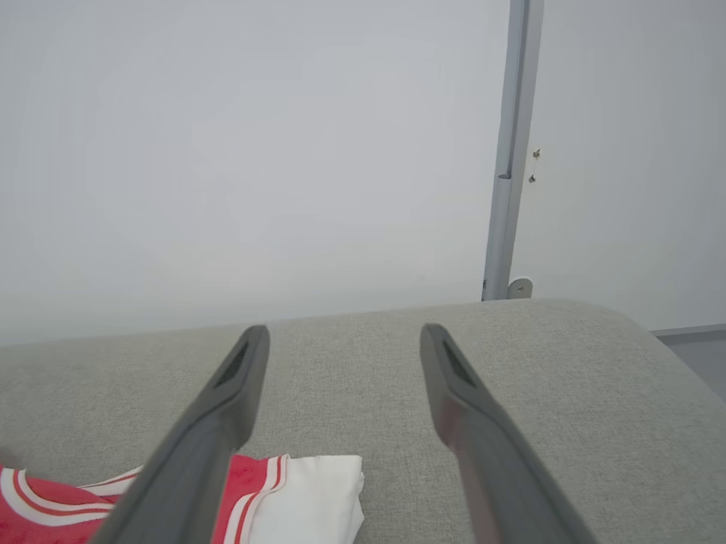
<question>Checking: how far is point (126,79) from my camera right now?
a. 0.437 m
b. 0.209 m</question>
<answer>a.</answer>
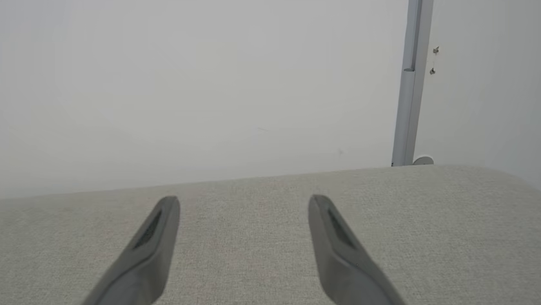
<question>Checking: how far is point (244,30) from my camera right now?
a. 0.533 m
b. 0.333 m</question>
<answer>a.</answer>
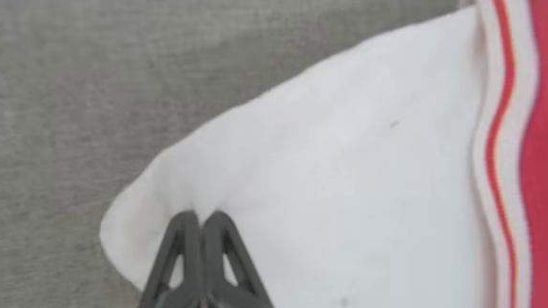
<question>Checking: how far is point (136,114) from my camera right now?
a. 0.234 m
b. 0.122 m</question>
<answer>b.</answer>
